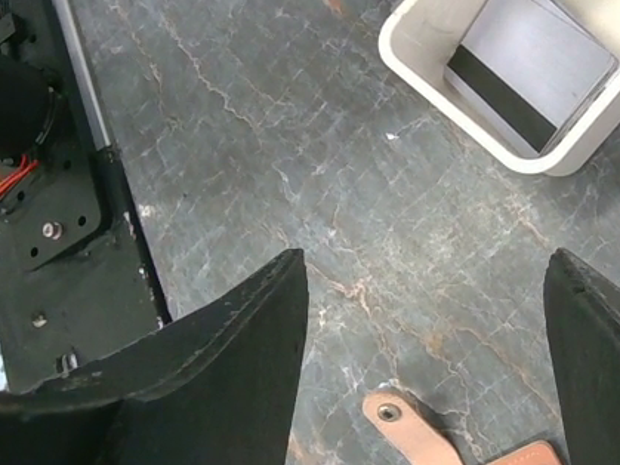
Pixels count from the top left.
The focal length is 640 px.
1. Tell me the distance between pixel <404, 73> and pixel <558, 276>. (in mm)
156 millimetres
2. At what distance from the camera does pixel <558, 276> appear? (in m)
0.126 metres
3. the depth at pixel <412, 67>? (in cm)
28.1 centimetres
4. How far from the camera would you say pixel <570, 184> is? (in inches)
11.0 inches
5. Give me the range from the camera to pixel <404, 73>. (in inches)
10.3 inches
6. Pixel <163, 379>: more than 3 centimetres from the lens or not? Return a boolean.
True
